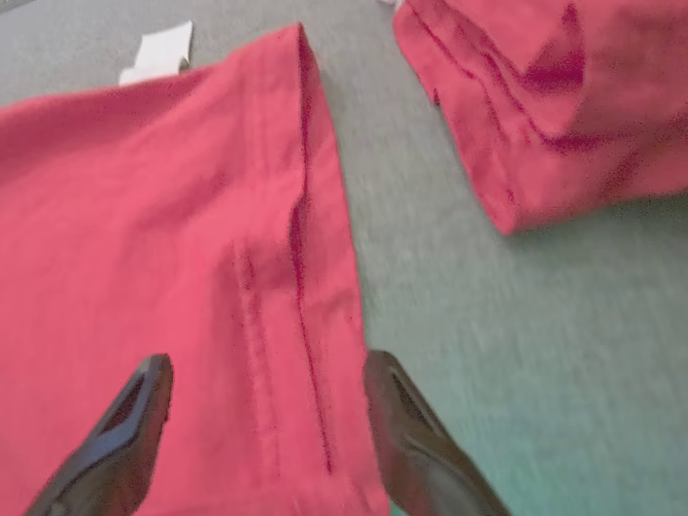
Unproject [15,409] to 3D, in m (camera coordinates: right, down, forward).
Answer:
(-0.096, 0.044, 0.122)

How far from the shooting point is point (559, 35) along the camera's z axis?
5.06 inches

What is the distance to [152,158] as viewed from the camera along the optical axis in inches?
6.49

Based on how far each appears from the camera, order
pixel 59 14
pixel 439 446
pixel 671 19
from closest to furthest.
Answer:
1. pixel 439 446
2. pixel 671 19
3. pixel 59 14

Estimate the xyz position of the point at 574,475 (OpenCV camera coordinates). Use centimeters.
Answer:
(5.0, 4.8, 10.8)

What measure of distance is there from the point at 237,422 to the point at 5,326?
0.290 feet

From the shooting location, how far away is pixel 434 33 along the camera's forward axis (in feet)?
0.607

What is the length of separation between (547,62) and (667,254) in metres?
0.056

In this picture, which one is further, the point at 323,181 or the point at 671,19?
the point at 323,181

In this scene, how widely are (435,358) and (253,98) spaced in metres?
0.103

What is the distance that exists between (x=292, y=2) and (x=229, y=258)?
14.4cm

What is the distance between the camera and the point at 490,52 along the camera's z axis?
161mm

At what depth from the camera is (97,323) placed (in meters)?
0.135

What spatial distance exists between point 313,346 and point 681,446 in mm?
84

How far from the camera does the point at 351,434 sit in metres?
0.111

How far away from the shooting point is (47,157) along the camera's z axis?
16.7 centimetres

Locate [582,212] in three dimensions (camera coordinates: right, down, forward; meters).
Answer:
(0.063, -0.011, 0.142)

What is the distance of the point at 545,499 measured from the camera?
105mm

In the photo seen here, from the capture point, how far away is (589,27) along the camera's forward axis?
0.385 ft

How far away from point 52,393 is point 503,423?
12.2cm

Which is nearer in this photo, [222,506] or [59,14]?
[222,506]

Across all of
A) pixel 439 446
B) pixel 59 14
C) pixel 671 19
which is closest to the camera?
pixel 439 446
